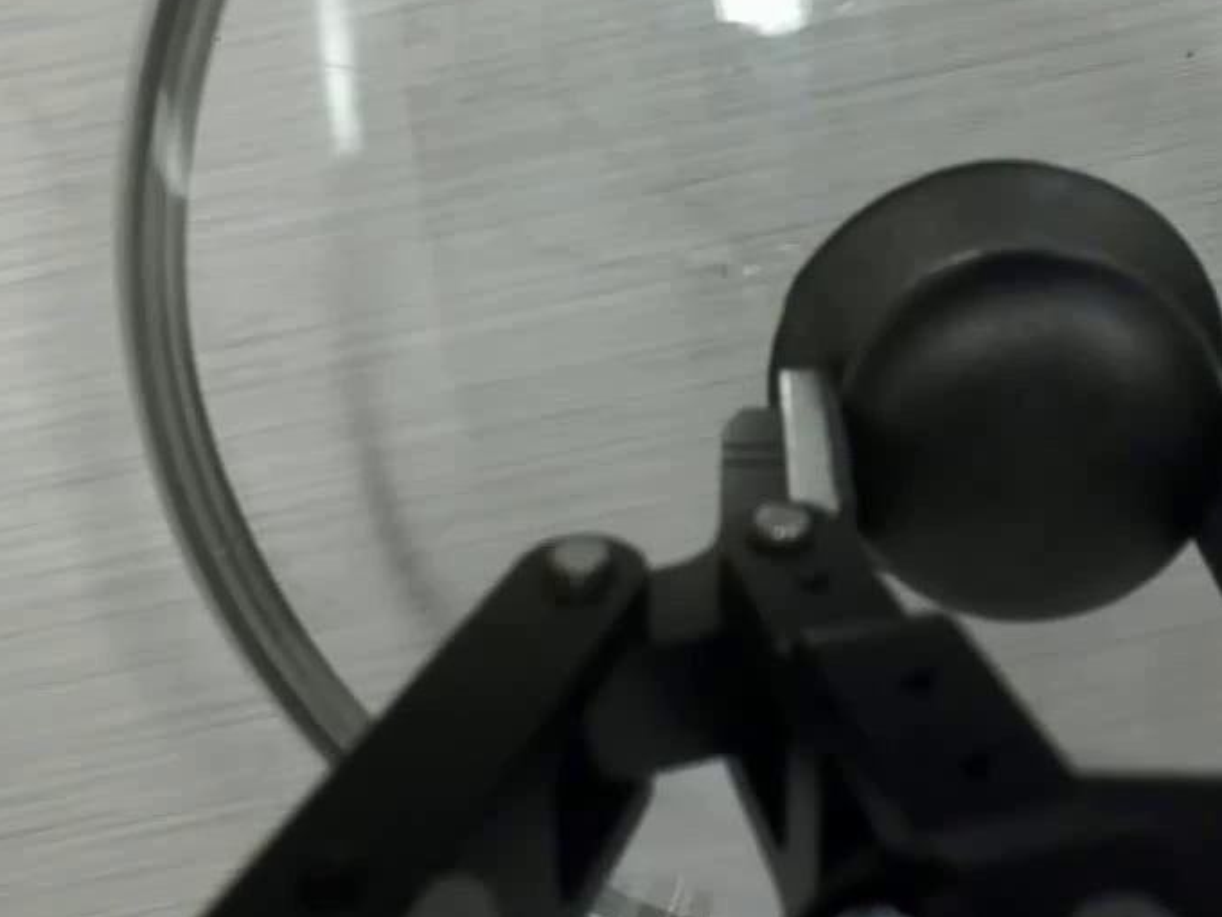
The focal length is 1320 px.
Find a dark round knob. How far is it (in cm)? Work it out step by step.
Pixel: (998, 304)
Edge pixels: (916, 183), (1132, 588)
Size in the image = sqrt((1132 - 916)^2 + (588 - 183)^2) = 459 px
Physical size ≈ 5.5 cm
Distance = focal length * physical size / size in the image = 1320 * 5.5 / 459 = 15.8 cm
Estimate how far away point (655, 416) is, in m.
0.272
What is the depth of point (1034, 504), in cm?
15.1
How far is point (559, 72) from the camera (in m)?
0.256
